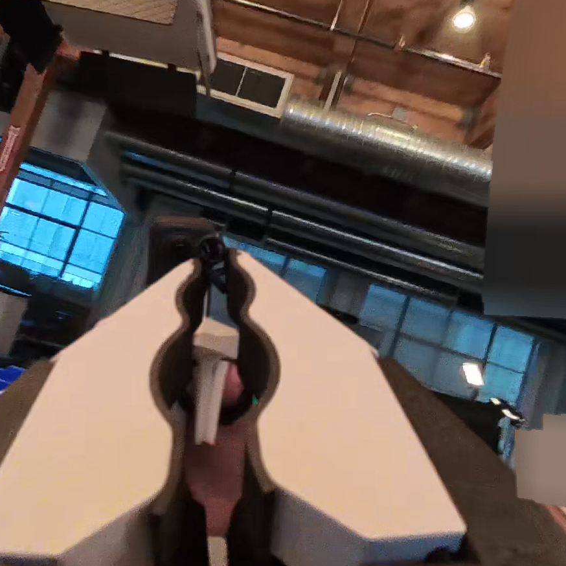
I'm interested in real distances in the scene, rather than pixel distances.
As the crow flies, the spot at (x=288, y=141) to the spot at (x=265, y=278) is 413 cm.
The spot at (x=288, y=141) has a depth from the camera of 411 cm.
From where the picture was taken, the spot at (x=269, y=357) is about 10 cm away.
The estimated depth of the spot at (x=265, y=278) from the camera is 12 cm.
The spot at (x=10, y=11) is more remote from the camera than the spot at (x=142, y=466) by 67 cm.
